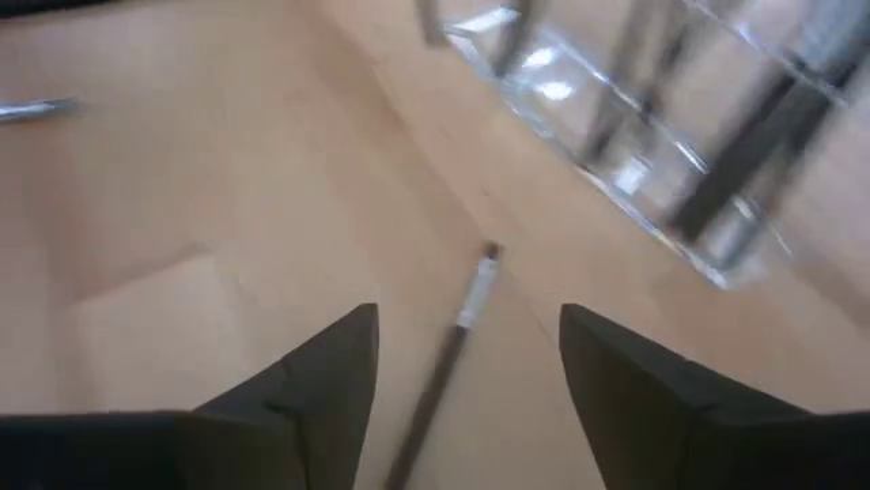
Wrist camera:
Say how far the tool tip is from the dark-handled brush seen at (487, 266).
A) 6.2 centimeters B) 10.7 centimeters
A
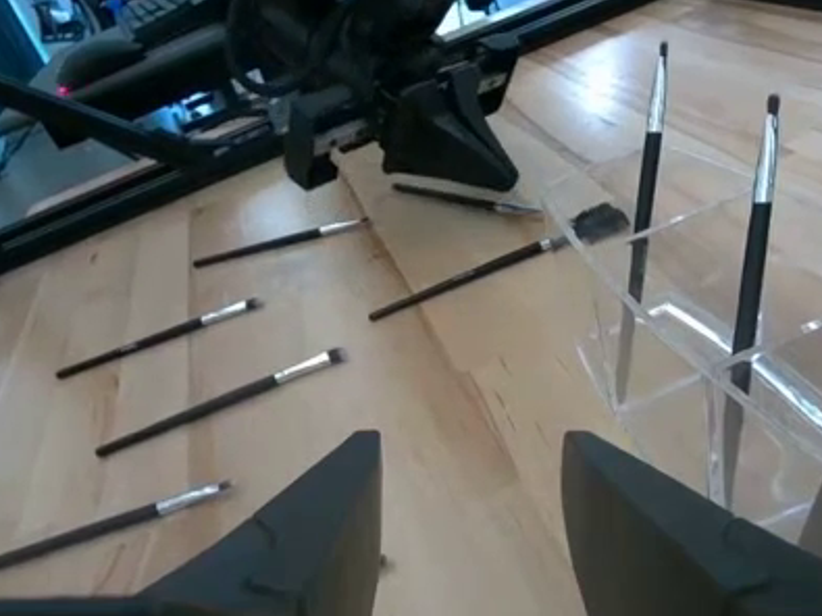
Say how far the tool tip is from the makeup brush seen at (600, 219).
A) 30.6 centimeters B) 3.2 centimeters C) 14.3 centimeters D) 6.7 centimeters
A
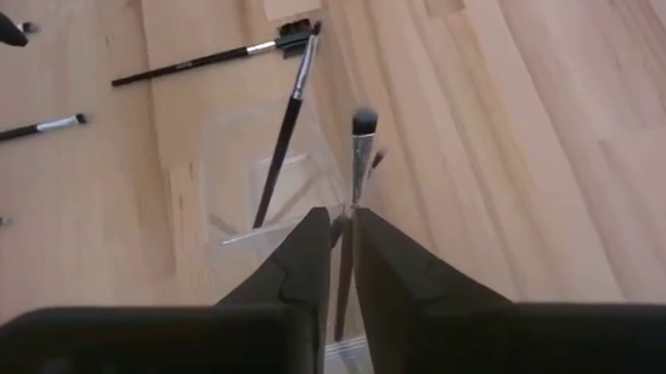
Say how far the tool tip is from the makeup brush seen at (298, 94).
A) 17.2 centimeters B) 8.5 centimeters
B
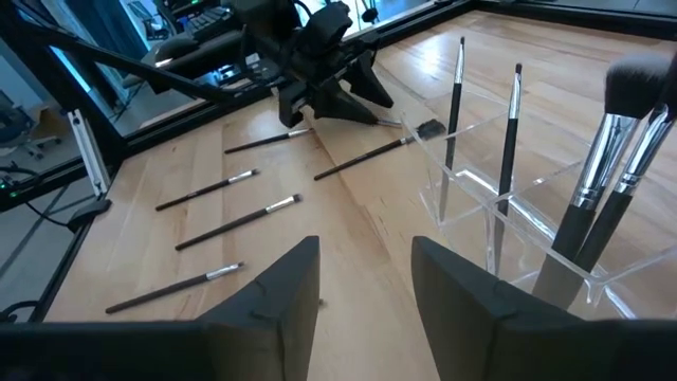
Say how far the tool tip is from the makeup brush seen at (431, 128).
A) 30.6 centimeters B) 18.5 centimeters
A
